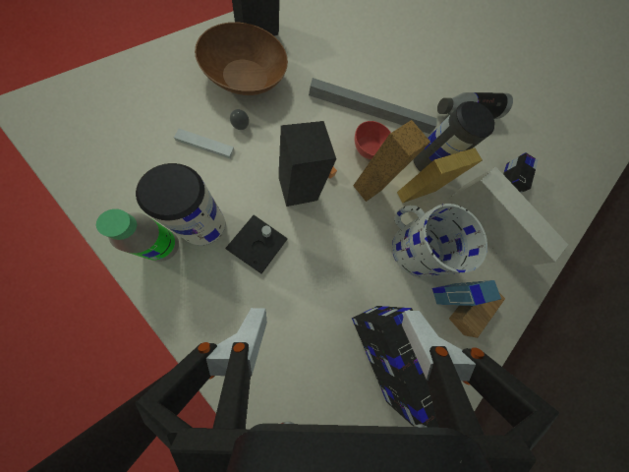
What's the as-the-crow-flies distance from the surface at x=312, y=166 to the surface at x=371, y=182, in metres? Approx. 0.131 meters.
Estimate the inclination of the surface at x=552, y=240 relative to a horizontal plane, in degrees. Approx. 0 deg.
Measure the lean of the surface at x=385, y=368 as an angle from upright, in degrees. Approx. 0 deg.
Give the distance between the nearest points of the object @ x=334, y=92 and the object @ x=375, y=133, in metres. Approx. 0.046 meters.
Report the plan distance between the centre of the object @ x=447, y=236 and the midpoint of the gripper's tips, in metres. Approx. 0.234 meters.
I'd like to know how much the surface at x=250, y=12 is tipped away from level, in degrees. Approx. 90 deg.
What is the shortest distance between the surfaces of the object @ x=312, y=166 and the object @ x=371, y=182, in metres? Approx. 0.073 meters.
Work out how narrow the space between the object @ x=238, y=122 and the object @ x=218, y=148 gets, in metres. Approx. 0.034 meters.
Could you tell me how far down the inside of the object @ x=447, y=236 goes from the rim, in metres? Approx. 0.087 meters.
